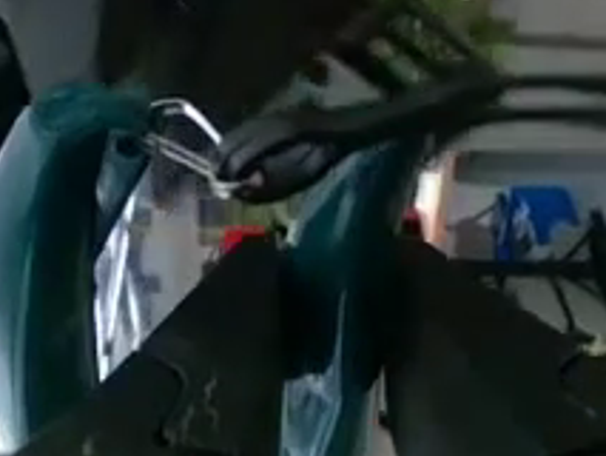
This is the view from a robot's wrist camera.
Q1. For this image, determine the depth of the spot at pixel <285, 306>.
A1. 100 millimetres from the camera.

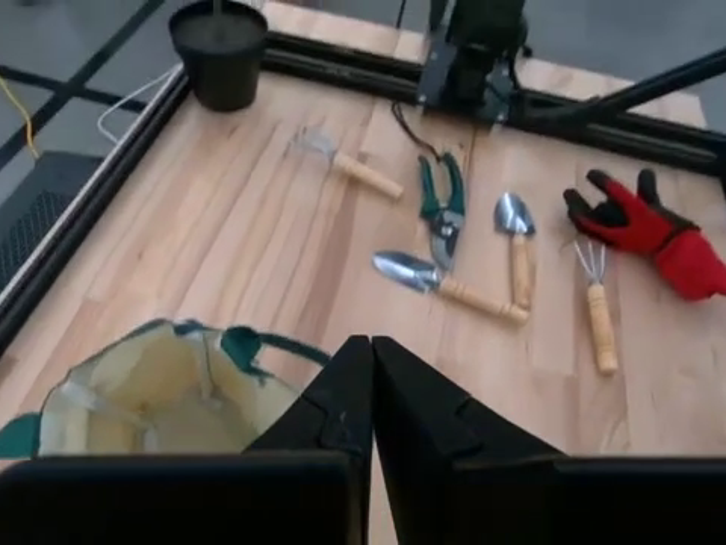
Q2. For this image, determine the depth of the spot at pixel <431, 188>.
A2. 598 millimetres from the camera.

